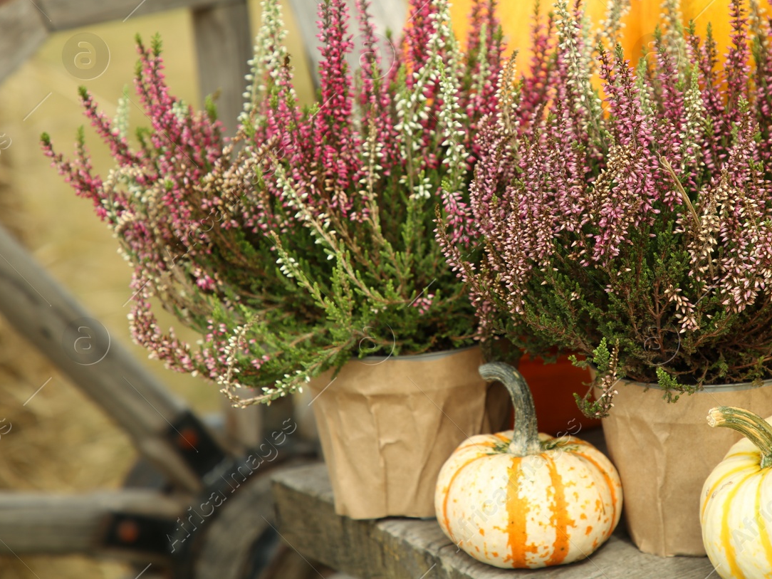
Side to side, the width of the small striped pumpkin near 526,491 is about 4 in.
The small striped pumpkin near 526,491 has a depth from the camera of 27 in.
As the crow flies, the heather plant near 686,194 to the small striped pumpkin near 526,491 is 7 in.
